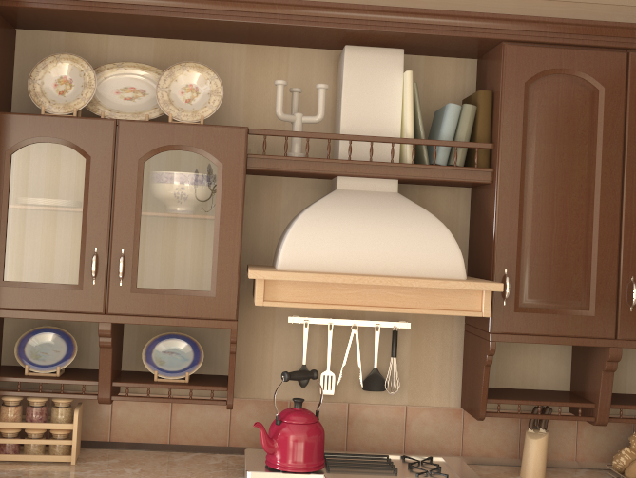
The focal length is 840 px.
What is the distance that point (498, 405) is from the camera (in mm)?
2776

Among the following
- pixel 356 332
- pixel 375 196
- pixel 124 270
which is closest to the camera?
pixel 124 270

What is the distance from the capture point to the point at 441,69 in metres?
2.97

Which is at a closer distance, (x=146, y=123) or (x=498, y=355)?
(x=146, y=123)

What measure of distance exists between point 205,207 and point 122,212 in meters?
0.26

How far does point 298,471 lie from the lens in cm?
249

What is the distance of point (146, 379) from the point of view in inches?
107

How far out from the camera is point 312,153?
292 cm

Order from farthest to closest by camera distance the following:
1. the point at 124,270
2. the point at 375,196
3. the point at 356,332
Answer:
the point at 356,332 > the point at 375,196 > the point at 124,270

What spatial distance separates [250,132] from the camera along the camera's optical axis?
2.65 meters

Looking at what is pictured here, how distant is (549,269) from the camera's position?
270 cm

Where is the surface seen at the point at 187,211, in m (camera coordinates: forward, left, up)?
(2.59, 0.40, 0.08)

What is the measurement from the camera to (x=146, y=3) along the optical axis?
8.37 ft

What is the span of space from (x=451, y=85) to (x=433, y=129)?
19 cm

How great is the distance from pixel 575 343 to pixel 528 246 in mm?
339

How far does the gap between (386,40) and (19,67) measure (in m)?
1.25

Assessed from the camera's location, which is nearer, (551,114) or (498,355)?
(551,114)

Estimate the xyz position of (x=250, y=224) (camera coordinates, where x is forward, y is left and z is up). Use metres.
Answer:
(2.91, 0.23, 0.05)

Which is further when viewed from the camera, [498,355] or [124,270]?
[498,355]

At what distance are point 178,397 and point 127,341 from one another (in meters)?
0.26

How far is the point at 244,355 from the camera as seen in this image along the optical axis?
2909 millimetres

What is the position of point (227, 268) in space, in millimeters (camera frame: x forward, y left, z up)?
(2594, 279, -92)

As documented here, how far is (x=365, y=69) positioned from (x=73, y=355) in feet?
4.36
